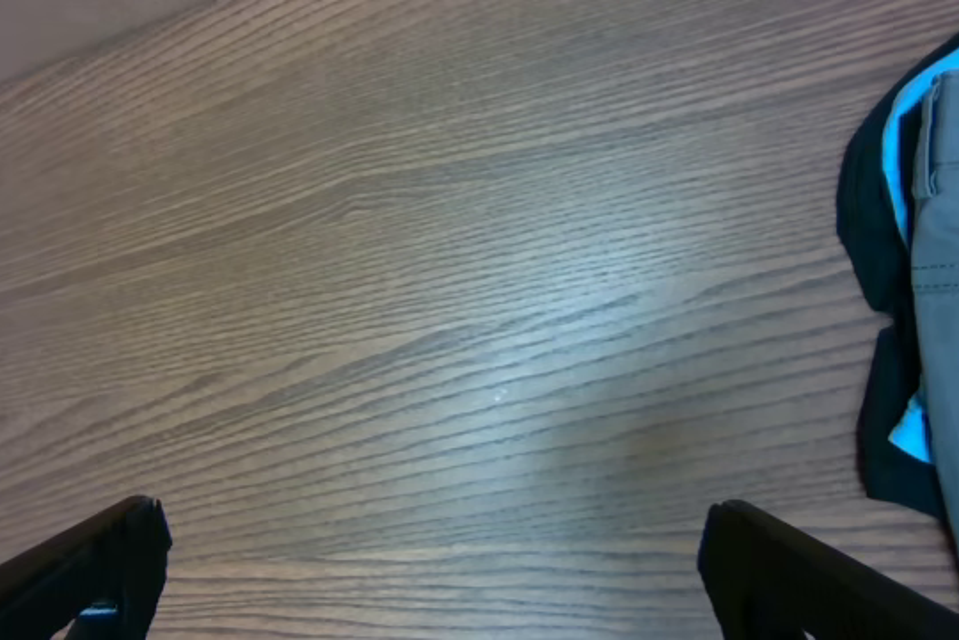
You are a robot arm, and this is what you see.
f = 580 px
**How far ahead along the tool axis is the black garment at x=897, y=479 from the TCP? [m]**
0.131 m

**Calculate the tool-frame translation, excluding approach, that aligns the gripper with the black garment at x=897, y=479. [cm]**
right by 20.6 cm, down by 10.0 cm

